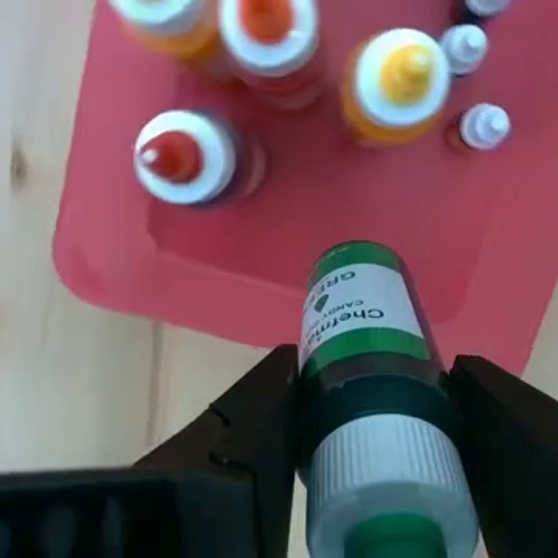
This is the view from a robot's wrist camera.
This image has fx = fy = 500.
Q: Quick one: the orange-tipped bottle located at <272, 41> or the white cap located at <484, 124>, which is farther out from the camera?
A: the white cap
Q: the white cap located at <484, 124>, width
A: around 2.1 centimetres
Q: The orange-tipped bottle located at <272, 41> from the white cap located at <484, 124>, distance?
A: around 10.2 centimetres
